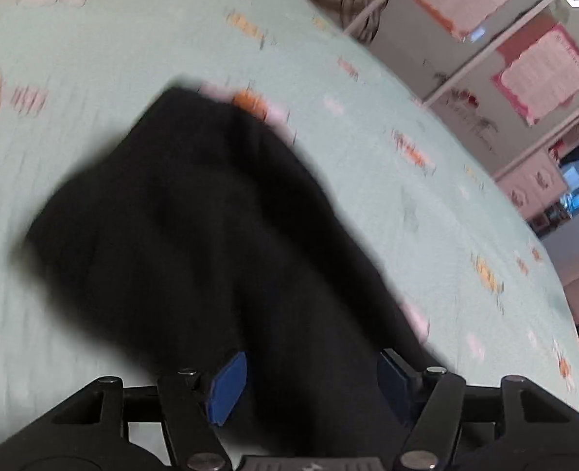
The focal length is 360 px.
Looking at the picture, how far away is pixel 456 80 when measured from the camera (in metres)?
1.88

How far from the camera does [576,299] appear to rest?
2.06 metres

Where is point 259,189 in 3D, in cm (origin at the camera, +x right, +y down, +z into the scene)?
(-2.3, -3.5, 27.2)

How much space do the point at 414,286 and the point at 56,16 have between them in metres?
0.60

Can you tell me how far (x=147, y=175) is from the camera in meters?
0.22

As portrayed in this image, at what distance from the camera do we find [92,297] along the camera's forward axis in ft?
0.58

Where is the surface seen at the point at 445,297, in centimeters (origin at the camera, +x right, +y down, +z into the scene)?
(23.2, 8.9, 49.8)

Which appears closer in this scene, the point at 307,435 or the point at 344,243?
the point at 307,435

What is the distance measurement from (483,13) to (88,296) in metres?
2.31

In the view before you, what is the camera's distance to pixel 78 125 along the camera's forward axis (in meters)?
0.28

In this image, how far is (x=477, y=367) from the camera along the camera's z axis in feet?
1.46

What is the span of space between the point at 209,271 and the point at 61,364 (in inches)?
4.30

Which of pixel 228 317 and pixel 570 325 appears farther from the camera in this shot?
pixel 570 325

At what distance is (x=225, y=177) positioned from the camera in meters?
0.26

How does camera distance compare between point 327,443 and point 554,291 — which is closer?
point 327,443

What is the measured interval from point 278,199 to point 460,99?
2126 millimetres

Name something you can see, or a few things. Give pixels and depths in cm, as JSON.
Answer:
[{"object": "black garment", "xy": [201, 229], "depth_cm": 21.9}, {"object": "mint-green bedspread", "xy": [74, 60], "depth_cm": 31.2}]

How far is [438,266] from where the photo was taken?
537mm
